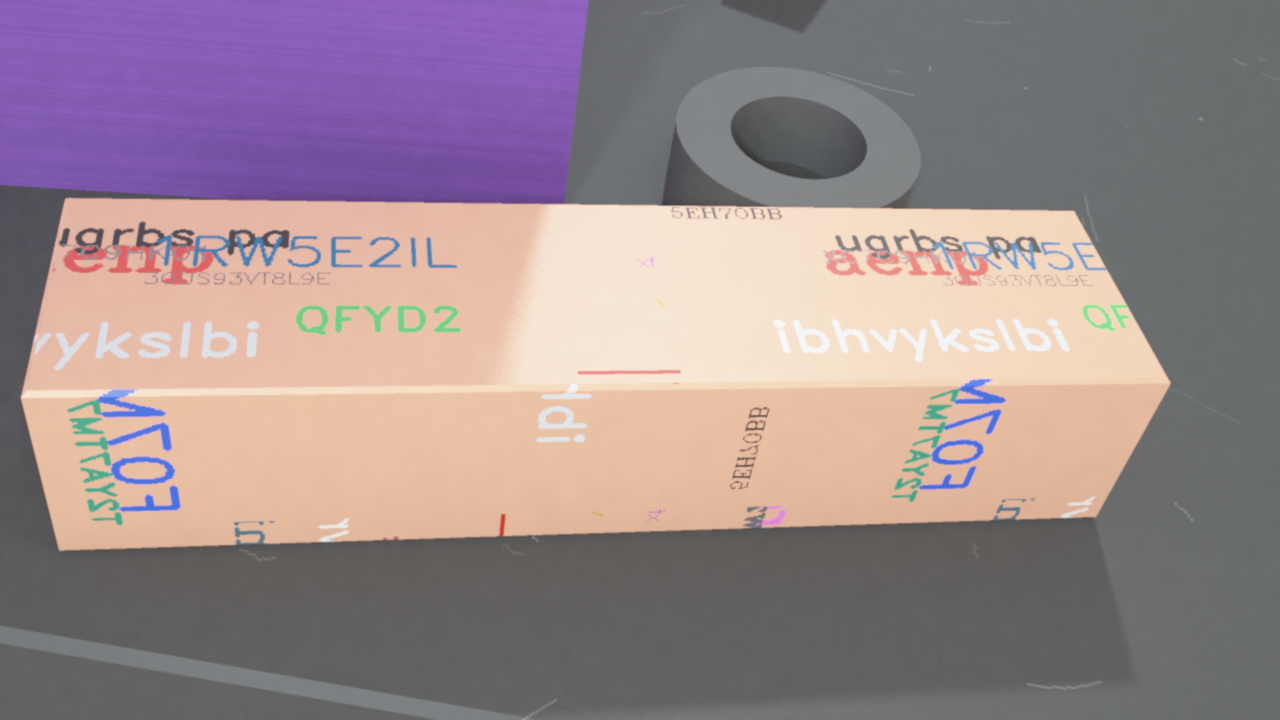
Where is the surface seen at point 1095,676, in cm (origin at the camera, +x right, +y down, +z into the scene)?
(8.1, 5.6, 25.2)

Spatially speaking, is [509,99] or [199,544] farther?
[509,99]

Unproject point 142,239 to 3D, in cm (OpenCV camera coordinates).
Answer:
(-8.5, -2.1, 24.3)

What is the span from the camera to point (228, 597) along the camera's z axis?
0.24 m

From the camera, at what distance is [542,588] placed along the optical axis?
25.0cm

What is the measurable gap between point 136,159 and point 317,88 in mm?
44

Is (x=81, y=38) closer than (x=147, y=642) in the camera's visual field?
No

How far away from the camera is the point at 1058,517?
27.7 cm

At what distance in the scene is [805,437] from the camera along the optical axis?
248mm

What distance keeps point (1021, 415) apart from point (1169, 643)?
0.169 ft

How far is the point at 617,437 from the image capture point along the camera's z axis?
0.24 metres

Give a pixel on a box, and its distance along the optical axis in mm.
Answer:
(571, 370), 234 mm

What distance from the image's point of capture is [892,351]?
0.812 ft

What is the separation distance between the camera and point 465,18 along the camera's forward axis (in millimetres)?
285

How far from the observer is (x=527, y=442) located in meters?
0.24

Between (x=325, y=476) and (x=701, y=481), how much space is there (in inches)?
2.58

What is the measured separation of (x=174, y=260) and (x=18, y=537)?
0.180 ft

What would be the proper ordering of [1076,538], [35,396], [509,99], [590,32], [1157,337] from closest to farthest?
[35,396]
[1076,538]
[509,99]
[1157,337]
[590,32]
